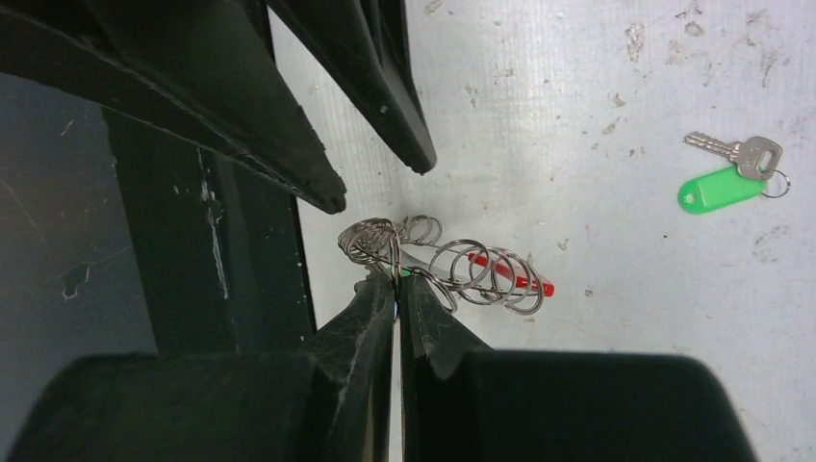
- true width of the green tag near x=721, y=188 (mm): 22
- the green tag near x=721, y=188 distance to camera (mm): 252
